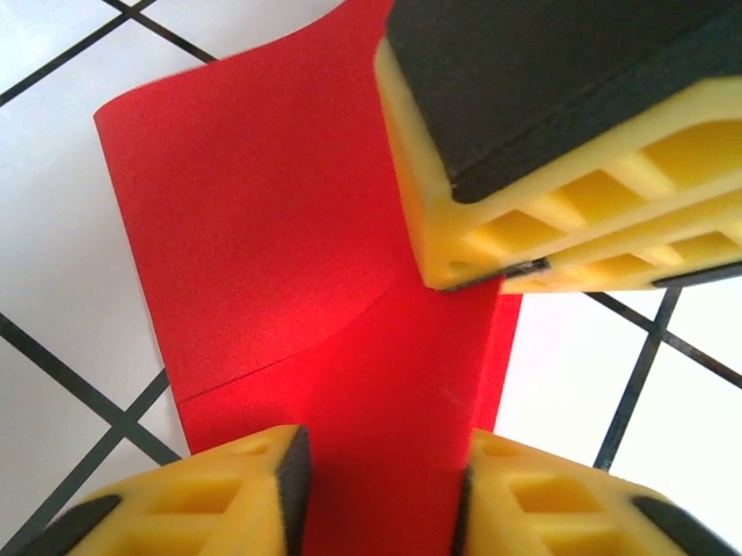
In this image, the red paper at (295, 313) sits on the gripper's left.
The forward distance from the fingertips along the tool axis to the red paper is 3.3 centimetres.
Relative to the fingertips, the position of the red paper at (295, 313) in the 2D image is higher.
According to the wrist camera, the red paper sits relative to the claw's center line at 1.2 centimetres up.
